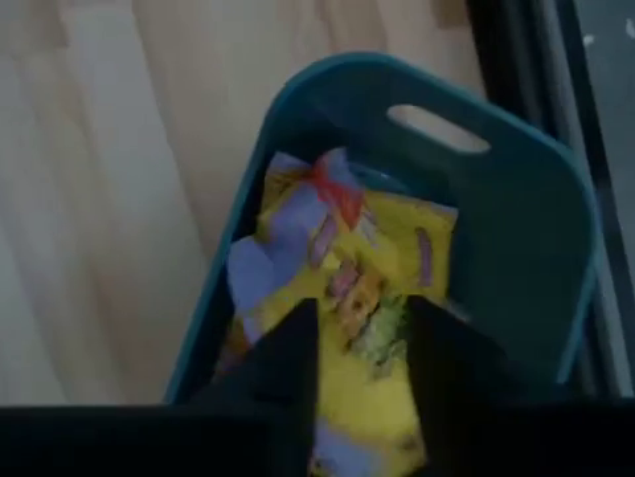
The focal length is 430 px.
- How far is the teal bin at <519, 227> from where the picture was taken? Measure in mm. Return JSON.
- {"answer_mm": 147}
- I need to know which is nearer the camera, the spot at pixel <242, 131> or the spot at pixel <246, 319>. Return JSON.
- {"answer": "spot at pixel <246, 319>"}
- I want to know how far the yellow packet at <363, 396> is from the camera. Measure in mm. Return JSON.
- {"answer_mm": 128}
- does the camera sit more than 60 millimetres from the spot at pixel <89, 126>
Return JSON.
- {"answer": true}
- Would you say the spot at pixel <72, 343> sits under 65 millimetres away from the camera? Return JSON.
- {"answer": false}
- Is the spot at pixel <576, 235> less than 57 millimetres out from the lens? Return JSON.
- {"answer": false}
